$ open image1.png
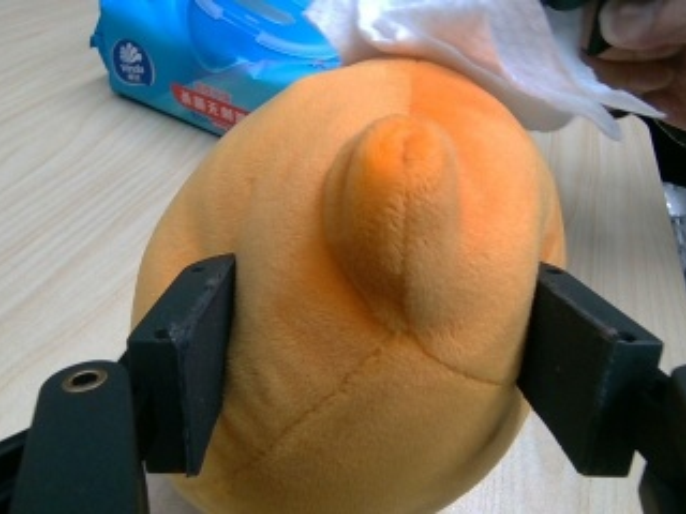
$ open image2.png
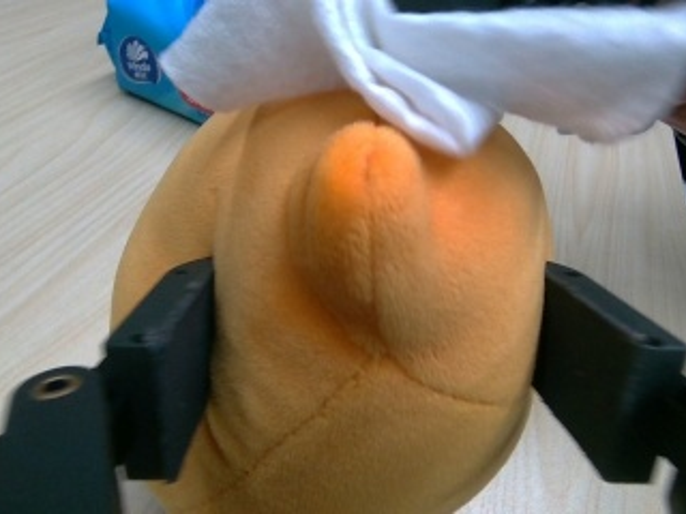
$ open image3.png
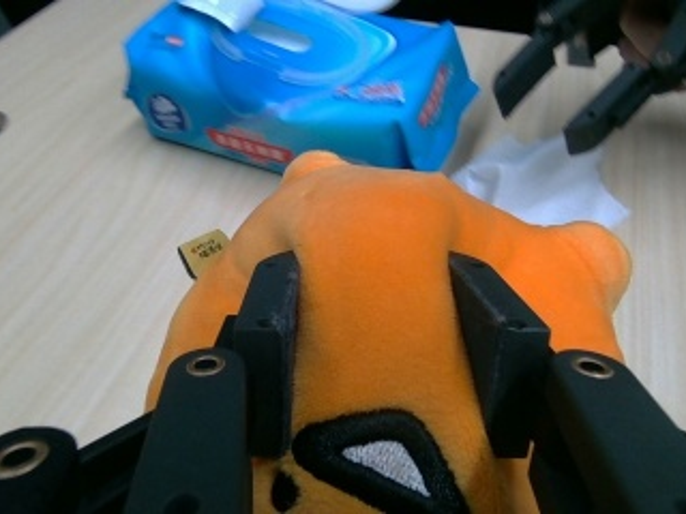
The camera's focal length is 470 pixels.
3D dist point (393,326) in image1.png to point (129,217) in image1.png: 20 cm.
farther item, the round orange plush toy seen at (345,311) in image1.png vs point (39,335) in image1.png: Point (39,335) in image1.png.
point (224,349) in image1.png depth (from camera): 9 cm.
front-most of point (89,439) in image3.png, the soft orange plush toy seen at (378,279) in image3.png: The soft orange plush toy seen at (378,279) in image3.png.
